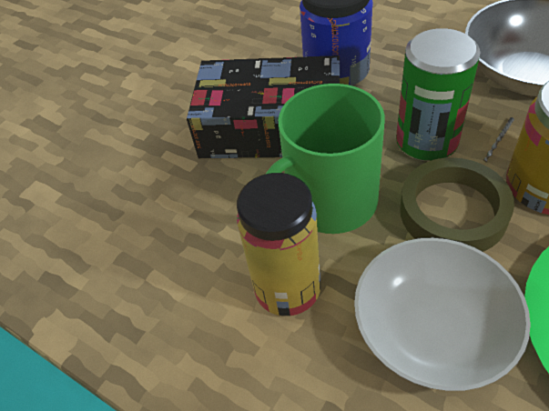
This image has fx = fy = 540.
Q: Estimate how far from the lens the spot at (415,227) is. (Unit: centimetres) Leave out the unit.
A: 50.6
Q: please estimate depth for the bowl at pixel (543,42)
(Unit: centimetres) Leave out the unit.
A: 66.5
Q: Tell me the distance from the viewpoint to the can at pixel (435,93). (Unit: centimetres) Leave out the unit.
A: 50.1
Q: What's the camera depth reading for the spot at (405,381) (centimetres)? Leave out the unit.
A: 43.6
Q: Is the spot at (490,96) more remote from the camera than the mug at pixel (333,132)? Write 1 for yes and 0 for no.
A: 1
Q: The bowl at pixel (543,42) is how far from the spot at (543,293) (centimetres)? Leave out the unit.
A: 35.8
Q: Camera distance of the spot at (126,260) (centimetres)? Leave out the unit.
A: 53.4
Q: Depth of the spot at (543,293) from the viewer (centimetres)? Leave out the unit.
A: 45.7
